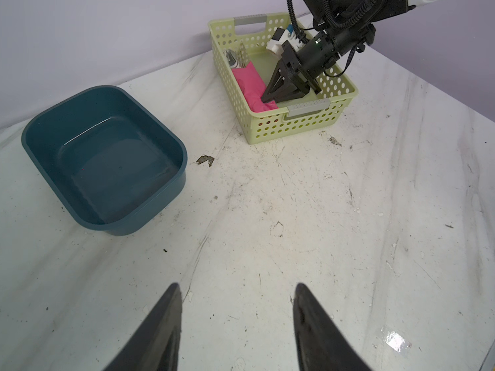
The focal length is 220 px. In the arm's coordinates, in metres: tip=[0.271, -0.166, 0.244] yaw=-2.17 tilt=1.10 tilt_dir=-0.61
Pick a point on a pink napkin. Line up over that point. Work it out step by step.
Pink napkin: pixel (250, 83)
Where the gripper would land: (232, 329)
Gap right in the picture ~ 0.033 m
Gap up in the picture ~ 0.409 m
Picture right, in the arm's axes = (cos(yaw), sin(yaw)) = (cos(-2.17), sin(-2.17)) = (-0.564, -0.826)
Picture up, in the arm's axes = (-sin(yaw), cos(yaw)) = (0.826, -0.564)
Move = gap right * picture right + gap up * picture up = 0.033 * (-0.564, -0.826) + 0.409 * (0.826, -0.564) = (0.319, -0.258) m
Target = tip + move = (0.271, -0.166) + (0.319, -0.258) = (0.590, -0.424) m
Distance to move = sqrt(0.319**2 + (-0.258)**2) = 0.410 m
Lined up already (within 0.02 m)? 0.410 >= 0.02, so no
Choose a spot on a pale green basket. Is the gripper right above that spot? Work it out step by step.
Pale green basket: pixel (312, 112)
Where the gripper would land: (232, 329)
Gap right in the picture ~ 0.135 m
Gap up in the picture ~ 0.291 m
Picture right, in the arm's axes = (cos(yaw), sin(yaw)) = (cos(-2.17), sin(-2.17)) = (-0.564, -0.826)
Picture up, in the arm's axes = (-sin(yaw), cos(yaw)) = (0.826, -0.564)
Move = gap right * picture right + gap up * picture up = 0.135 * (-0.564, -0.826) + 0.291 * (0.826, -0.564) = (0.164, -0.276) m
Target = tip + move = (0.271, -0.166) + (0.164, -0.276) = (0.435, -0.442) m
Distance to move = sqrt(0.164**2 + (-0.276)**2) = 0.321 m
Lined up (within 0.02 m)? 0.321 >= 0.02, so no
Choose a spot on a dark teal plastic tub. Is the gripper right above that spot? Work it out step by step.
Dark teal plastic tub: pixel (109, 159)
Where the gripper would land: (232, 329)
Gap right in the picture ~ -0.218 m
Gap up in the picture ~ 0.231 m
Picture right, in the arm's axes = (cos(yaw), sin(yaw)) = (cos(-2.17), sin(-2.17)) = (-0.564, -0.826)
Picture up, in the arm's axes = (-sin(yaw), cos(yaw)) = (0.826, -0.564)
Move = gap right * picture right + gap up * picture up = -0.218 * (-0.564, -0.826) + 0.231 * (0.826, -0.564) = (0.314, 0.050) m
Target = tip + move = (0.271, -0.166) + (0.314, 0.050) = (0.585, -0.116) m
Distance to move = sqrt(0.314**2 + 0.050**2) = 0.318 m
Lined up (within 0.02 m)? 0.318 >= 0.02, so no
